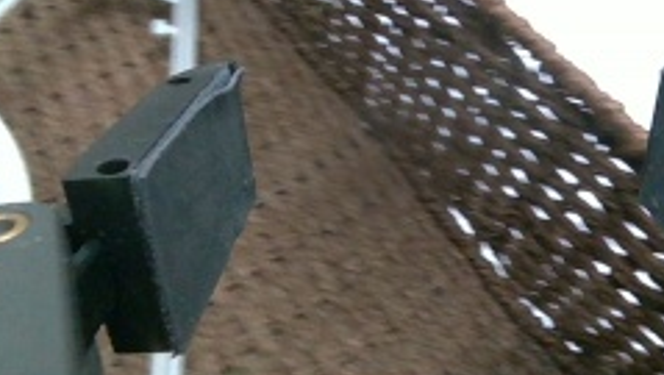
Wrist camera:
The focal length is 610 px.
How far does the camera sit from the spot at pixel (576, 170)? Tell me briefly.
18.1 cm or so.
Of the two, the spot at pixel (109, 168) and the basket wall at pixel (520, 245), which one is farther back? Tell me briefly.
The basket wall at pixel (520, 245).
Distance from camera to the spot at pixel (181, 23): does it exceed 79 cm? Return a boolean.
False
